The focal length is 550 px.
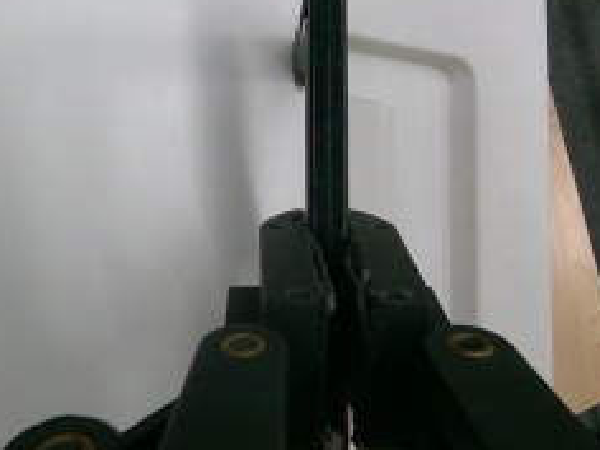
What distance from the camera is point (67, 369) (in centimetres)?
17.2

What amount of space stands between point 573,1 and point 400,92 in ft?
4.39

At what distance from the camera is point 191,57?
189 mm

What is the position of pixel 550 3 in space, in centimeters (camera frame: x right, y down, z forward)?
(57.7, -51.1, 129.5)

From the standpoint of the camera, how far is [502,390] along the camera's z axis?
6.4cm

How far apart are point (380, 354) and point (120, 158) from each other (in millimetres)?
129

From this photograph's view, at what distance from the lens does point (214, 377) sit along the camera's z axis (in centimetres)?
6.5

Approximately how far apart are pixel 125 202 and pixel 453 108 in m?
0.14

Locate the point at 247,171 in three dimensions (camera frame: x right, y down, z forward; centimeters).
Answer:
(-1.9, -1.9, 19.6)

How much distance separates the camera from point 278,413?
6.0 centimetres

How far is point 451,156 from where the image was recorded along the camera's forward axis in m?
0.24

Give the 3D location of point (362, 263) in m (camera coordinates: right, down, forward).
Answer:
(0.010, 0.006, 0.089)

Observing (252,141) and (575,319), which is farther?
(575,319)

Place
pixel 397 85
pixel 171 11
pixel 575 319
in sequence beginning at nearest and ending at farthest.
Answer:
pixel 171 11 < pixel 397 85 < pixel 575 319

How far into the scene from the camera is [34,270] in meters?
0.17

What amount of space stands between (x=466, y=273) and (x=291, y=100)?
0.10m

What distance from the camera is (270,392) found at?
0.06 m

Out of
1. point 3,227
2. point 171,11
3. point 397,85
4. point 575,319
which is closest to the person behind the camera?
point 3,227

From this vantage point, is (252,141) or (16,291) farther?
(252,141)

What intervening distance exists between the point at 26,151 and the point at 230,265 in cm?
7.5

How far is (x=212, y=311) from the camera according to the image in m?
0.19

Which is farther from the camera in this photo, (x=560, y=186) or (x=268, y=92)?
(x=560, y=186)
